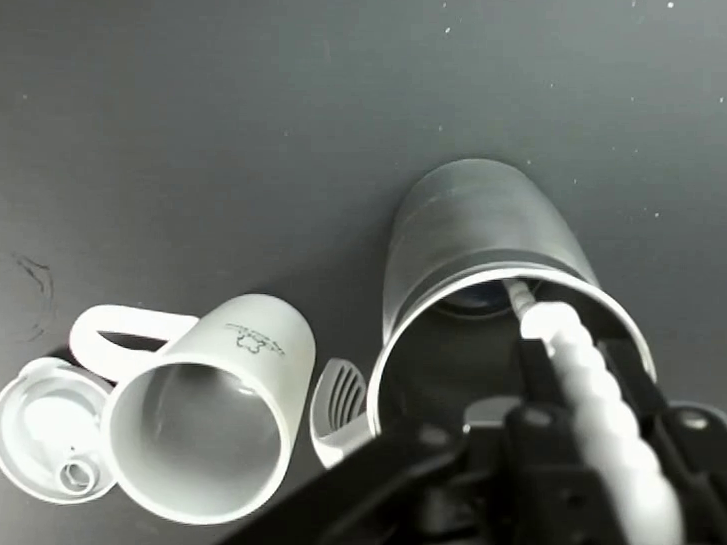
What distance separates the brush seen at (610,435) from the camera (cm)?
The z-distance from the camera to the brush seen at (610,435) is 12.3 centimetres.
Depth estimate for the spot at (50,108), please. Measure in cm.
In this image, the depth of the spot at (50,108) is roughly 43.6 centimetres.
In this picture, how far from the camera is the spot at (696,16) (cm)?
The spot at (696,16) sits 38.9 centimetres from the camera.
